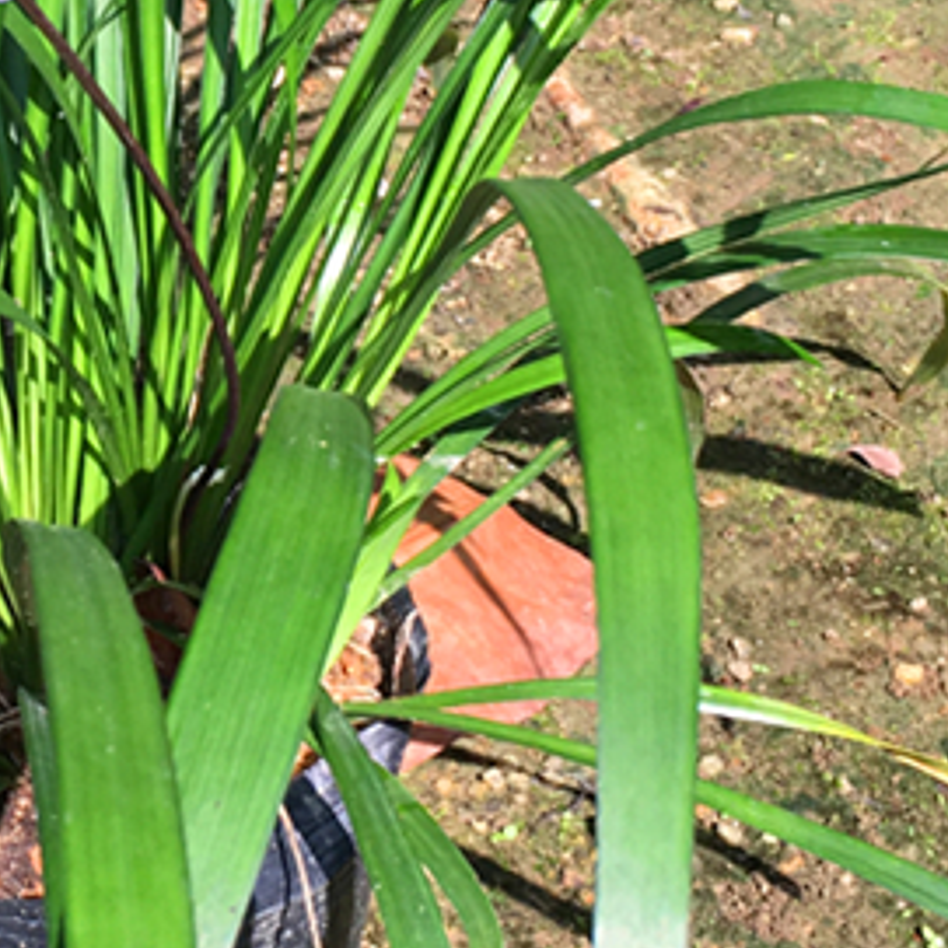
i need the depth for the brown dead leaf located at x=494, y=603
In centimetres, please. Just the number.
107.8

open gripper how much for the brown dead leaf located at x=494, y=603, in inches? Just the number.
2.8

